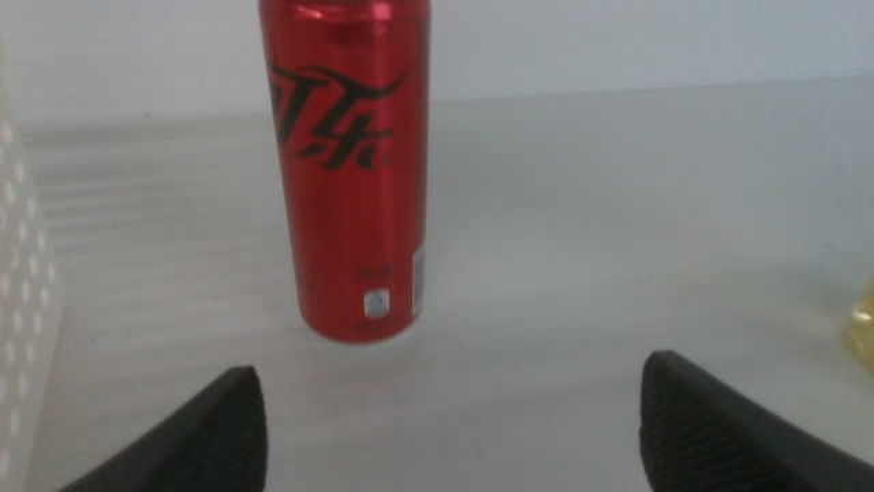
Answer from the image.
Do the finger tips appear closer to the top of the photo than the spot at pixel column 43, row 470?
yes

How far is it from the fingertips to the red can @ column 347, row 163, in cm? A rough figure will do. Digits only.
12

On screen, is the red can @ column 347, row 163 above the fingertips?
yes

